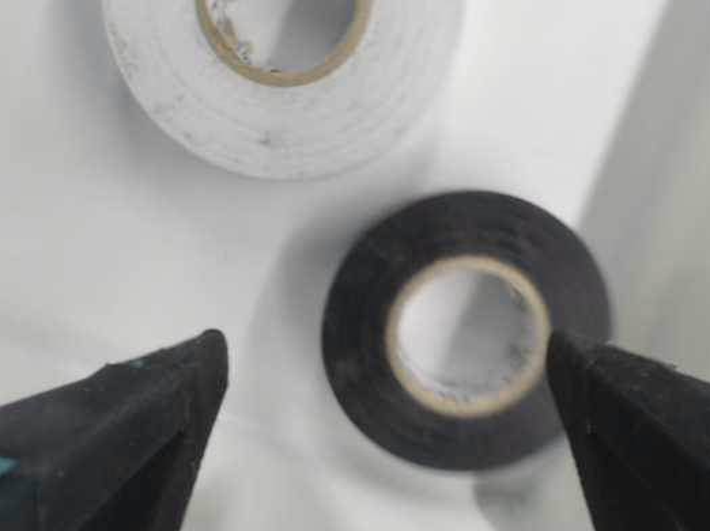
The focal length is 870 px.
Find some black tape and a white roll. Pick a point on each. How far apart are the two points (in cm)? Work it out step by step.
Black tape: pixel (488, 224), depth ~ 19.1 cm
White roll: pixel (259, 121), depth ~ 18.6 cm
Gap across the image ~ 5.4 cm
Depth gap = 19.1 - 18.6 = 0.5 cm
Straight-line distance = sqrt(gap across the image**2 + depth gap**2) = sqrt(5.4**2 + 0.5**2) = 5.4 cm
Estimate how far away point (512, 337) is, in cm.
21.6
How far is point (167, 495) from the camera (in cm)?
13.6
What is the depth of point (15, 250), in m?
0.209
